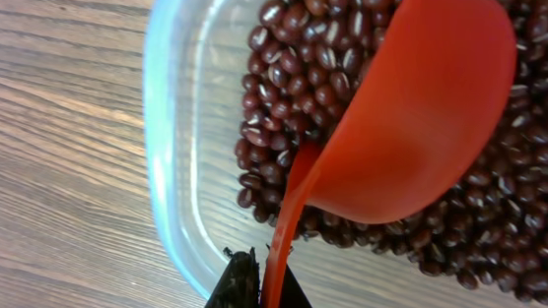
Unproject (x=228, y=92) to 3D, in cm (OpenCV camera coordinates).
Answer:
(-2.1, -2.8, 14.3)

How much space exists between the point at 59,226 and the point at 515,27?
27.4cm

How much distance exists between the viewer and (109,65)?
151 millimetres

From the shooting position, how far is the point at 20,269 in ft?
0.871

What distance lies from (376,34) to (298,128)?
3.7 cm

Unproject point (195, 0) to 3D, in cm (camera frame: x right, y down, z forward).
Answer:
(-3.1, -6.1, 12.5)

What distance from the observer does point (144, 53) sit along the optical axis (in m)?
0.143

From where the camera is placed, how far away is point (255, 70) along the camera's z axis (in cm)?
10.9

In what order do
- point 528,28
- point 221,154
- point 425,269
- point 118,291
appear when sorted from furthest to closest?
1. point 118,291
2. point 221,154
3. point 425,269
4. point 528,28

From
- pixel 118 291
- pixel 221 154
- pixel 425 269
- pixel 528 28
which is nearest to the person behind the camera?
pixel 528 28

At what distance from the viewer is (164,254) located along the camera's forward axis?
0.209m

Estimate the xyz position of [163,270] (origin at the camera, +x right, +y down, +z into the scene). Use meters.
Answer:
(-0.076, 0.080, 0.218)

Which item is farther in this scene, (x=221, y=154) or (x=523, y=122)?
(x=221, y=154)

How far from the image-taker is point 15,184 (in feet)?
0.695

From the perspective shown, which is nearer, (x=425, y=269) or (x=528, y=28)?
(x=528, y=28)

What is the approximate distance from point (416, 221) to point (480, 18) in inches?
2.59

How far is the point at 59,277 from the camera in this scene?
0.840ft

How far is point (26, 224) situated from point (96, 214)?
7.4 centimetres

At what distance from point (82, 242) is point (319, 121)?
0.208 m

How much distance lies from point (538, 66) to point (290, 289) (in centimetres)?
9.6

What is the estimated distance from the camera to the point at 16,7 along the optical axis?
148 mm

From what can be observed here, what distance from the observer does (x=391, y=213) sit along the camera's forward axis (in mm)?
100
